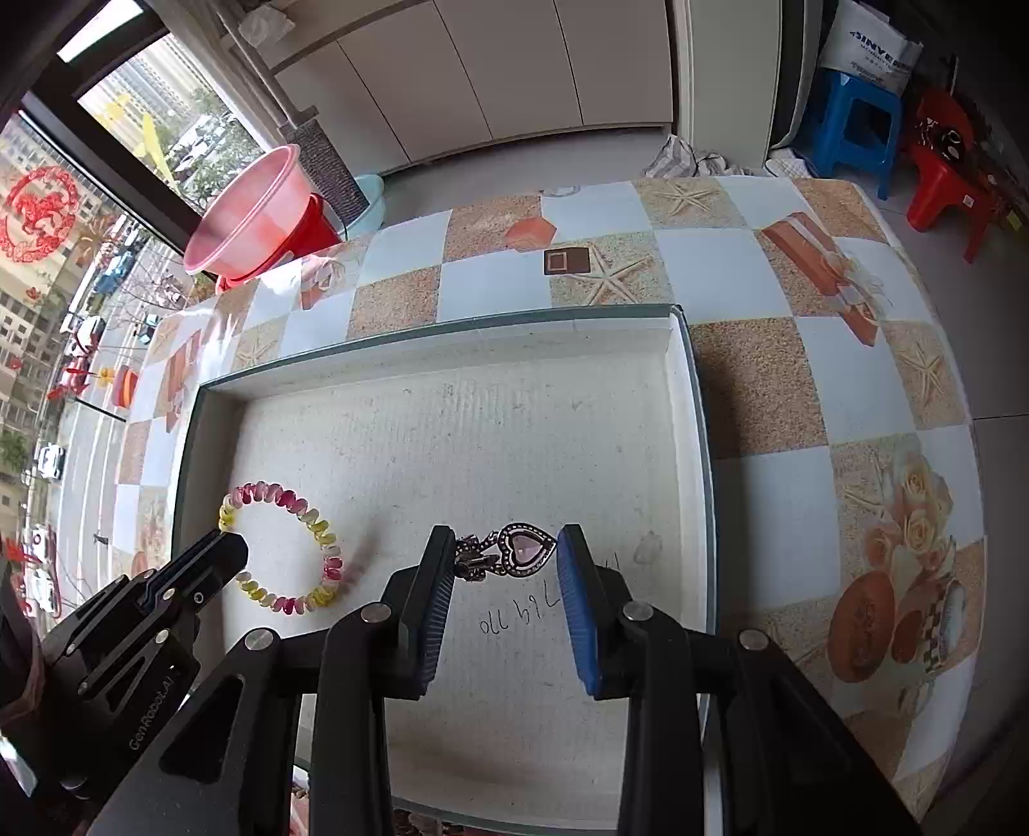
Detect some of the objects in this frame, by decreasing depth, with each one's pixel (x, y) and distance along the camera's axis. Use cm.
- light blue plastic bucket: [372, 185], 102.1 cm
- gray scratching post: [330, 177], 89.9 cm
- pink plastic basin: [258, 210], 56.6 cm
- white shallow box: [592, 418], 16.9 cm

